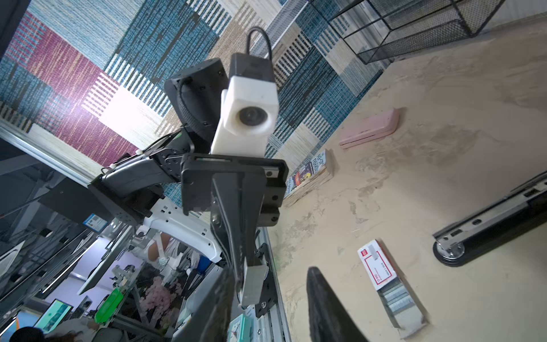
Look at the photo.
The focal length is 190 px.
Of the point at (436, 154) and the black stapler at (487, 228), the one farther from the camera is the point at (436, 154).
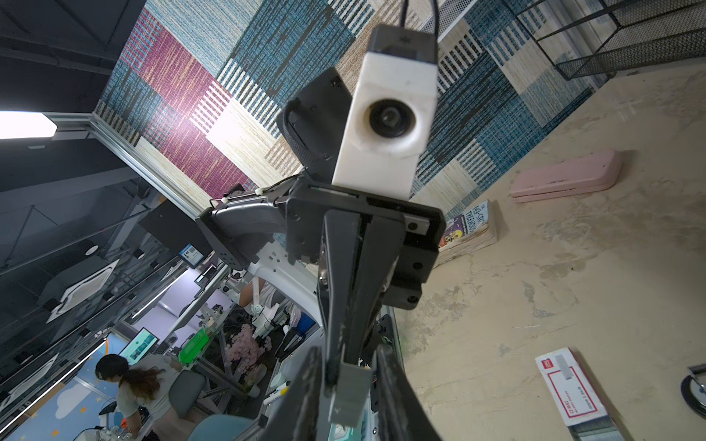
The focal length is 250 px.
Of the point at (193, 104) and the staple strip at (349, 397), the one farther from the camera is the point at (193, 104).
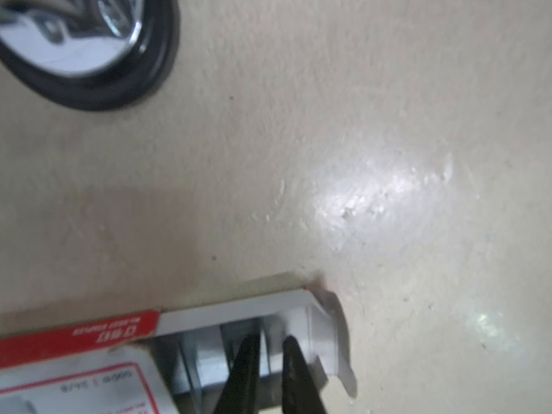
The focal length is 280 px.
Of the staple box at (56, 385) and the point at (507, 278), the one farther from the camera is the point at (507, 278).
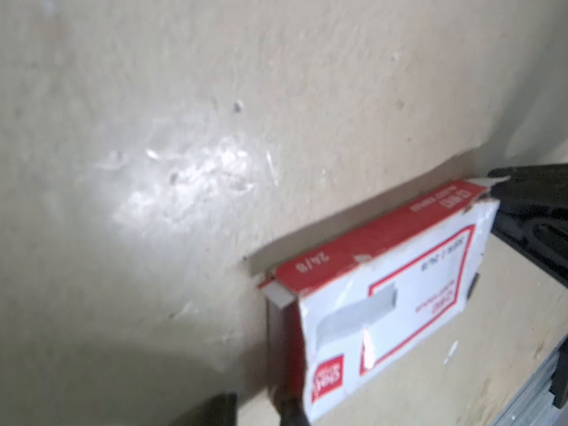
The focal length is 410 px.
Of the box at (386, 300) and the point at (169, 225), the one farther from the camera is the box at (386, 300).
